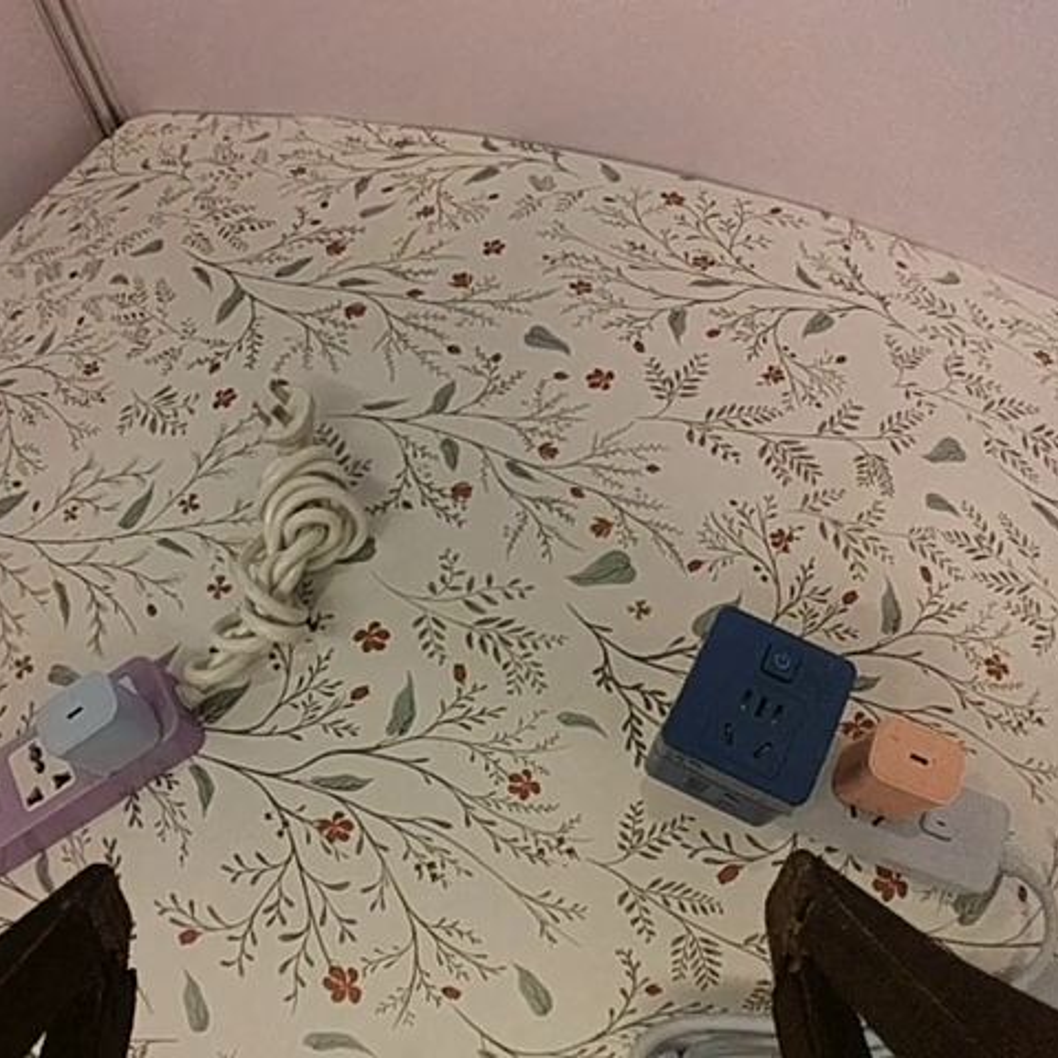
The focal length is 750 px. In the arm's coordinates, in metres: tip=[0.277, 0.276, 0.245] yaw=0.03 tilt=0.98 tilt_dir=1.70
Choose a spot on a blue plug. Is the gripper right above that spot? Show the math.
Blue plug: pixel (741, 743)
Where the gripper would land: (526, 925)
Gap right in the image: about 0.083 m
Gap up in the image: about 0.055 m
Image right, in the arm's axes = (cos(yaw), sin(yaw)) = (cos(0.03), sin(0.03)) = (1.000, 0.030)
Image up, in the arm's axes = (-sin(yaw), cos(yaw)) = (-0.030, 1.000)
Move = gap right * image right + gap up * image up = 0.083 * (1.000, 0.030) + 0.055 * (-0.030, 1.000) = (0.081, 0.057) m
Target = tip + move = (0.277, 0.276) + (0.081, 0.057) = (0.358, 0.333) m
Distance to move = sqrt(0.081^2 + 0.057^2) = 0.099 m
Lined up (within 0.02 m)? 0.099 >= 0.02, so no
